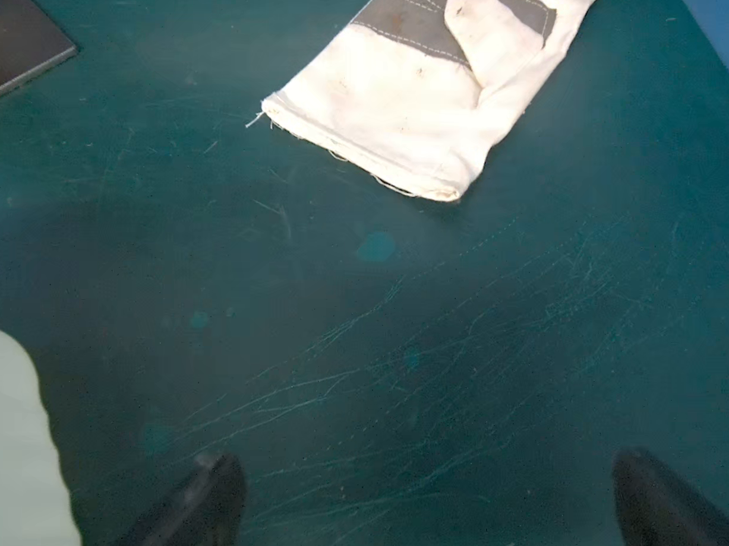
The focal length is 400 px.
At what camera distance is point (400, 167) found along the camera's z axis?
0.221 meters

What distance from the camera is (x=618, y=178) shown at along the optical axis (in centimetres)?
21.4

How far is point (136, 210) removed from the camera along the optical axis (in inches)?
9.08

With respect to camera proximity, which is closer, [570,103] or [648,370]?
[648,370]

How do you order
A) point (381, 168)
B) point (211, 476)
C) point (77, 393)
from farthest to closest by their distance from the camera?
point (381, 168)
point (77, 393)
point (211, 476)

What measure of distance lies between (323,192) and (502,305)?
0.368ft

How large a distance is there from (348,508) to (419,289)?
9.3 centimetres

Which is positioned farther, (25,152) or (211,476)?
(25,152)

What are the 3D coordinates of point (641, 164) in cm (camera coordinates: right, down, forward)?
(16.6, -6.0, 21.7)

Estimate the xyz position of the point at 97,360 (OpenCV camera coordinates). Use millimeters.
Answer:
(-115, 36, 194)

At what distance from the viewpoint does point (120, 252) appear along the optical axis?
0.220 metres

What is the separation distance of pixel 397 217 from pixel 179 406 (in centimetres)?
12.9

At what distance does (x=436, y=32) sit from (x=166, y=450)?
26.5 centimetres

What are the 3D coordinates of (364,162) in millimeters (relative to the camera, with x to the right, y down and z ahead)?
(2, -58, 226)

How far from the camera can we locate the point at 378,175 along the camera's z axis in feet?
0.732

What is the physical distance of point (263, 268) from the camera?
0.210 metres

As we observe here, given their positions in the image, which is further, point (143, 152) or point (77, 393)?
point (143, 152)

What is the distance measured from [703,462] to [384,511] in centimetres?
13.5

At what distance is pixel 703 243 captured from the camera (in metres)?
0.193

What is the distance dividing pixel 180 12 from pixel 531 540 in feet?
1.197

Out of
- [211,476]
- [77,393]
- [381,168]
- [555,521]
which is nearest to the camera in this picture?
[211,476]

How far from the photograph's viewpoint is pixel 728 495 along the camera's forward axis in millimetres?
146

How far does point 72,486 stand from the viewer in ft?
0.563
